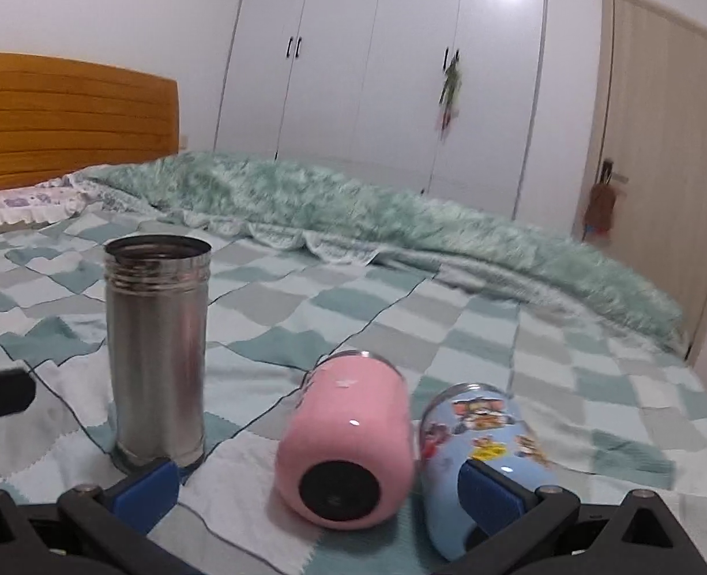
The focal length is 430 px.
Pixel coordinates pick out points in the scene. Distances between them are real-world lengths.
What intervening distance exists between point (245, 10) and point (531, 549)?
9.245 feet

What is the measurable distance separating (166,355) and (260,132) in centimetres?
231.8

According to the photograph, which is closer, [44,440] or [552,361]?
[44,440]

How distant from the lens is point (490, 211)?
2013mm

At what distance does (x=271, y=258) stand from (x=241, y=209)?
0.33 meters

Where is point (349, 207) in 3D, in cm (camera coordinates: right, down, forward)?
(-0.9, -20.2, 107.5)

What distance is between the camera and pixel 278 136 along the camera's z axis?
227.2cm

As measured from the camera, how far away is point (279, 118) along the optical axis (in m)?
2.25

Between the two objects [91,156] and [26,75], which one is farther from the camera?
[91,156]

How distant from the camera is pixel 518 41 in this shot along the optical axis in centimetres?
178.2

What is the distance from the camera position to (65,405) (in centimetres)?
26.7

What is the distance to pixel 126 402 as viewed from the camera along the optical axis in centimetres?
22.5

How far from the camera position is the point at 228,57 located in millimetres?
2259

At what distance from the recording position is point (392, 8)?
1931 mm

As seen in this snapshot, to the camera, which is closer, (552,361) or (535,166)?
(552,361)

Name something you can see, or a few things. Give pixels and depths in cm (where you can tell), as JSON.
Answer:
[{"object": "wooden headboard", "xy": [13, 117], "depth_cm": 105.5}, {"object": "light blue cartoon cup", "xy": [478, 457]}, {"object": "pink cup", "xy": [348, 445], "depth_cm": 21.1}, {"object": "bed", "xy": [519, 348], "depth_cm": 61.3}]

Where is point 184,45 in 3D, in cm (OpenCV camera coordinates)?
(-84.6, -133.0, 190.1)

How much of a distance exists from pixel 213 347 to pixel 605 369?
1.884ft
